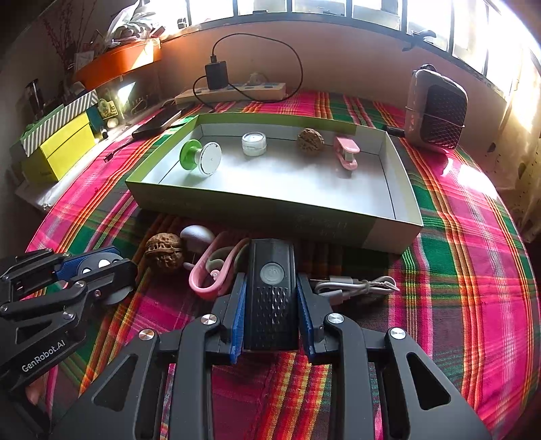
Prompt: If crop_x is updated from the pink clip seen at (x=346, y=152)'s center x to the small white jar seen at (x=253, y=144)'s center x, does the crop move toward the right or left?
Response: left

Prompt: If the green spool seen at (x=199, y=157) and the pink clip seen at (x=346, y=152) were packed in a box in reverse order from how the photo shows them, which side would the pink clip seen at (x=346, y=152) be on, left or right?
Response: left

